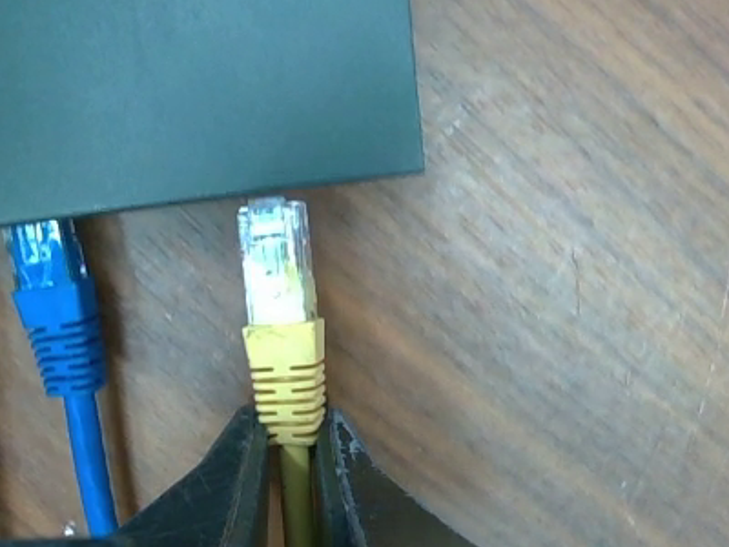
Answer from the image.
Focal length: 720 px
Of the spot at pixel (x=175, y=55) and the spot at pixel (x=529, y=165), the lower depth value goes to the spot at pixel (x=175, y=55).
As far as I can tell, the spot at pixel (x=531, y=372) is fifteen centimetres from the camera.
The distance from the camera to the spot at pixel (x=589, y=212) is fifteen centimetres.
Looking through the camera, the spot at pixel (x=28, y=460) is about fifteen centimetres away.
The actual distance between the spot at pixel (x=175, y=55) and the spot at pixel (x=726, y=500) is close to fourteen centimetres.
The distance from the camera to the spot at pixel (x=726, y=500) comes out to fifteen centimetres.
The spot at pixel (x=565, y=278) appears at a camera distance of fifteen centimetres.
